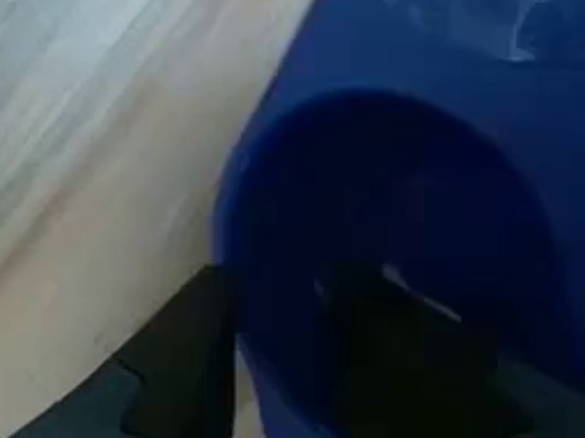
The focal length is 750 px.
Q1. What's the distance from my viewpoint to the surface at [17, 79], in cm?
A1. About 10.1 centimeters.

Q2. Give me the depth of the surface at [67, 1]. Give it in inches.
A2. The depth is 4.0 inches.

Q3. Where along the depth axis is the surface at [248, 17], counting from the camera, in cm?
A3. Approximately 10.6 centimeters.

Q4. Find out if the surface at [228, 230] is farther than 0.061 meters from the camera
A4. yes

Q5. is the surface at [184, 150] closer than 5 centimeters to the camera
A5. no

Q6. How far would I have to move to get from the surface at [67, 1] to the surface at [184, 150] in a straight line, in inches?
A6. About 1.1 inches.

